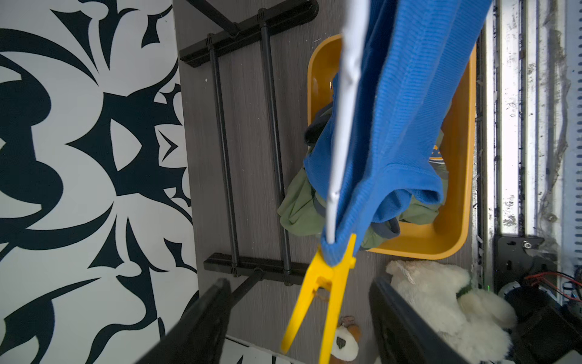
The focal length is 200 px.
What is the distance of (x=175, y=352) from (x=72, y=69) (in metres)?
0.62

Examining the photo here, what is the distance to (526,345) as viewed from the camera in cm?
24.2

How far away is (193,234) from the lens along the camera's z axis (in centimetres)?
65.3

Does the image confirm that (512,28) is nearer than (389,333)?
No

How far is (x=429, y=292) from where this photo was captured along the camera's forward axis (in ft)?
1.00

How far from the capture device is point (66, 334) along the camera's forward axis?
1.316ft

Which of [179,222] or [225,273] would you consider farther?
[179,222]

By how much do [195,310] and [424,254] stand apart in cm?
35.6

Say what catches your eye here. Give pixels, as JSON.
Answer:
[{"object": "yellow clothespin", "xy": [319, 285]}]

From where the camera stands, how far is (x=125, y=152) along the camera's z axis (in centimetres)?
50.3

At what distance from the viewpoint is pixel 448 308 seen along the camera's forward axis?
0.942ft

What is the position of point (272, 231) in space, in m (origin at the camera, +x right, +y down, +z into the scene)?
(-0.060, 0.135, 0.521)

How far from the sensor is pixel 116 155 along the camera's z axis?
0.49m

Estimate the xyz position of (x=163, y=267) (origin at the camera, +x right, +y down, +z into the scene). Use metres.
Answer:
(-0.375, 0.242, 0.570)

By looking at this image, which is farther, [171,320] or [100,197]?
[171,320]

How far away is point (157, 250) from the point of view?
559 mm

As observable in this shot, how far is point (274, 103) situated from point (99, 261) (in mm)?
511

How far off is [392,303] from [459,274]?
38.3 centimetres
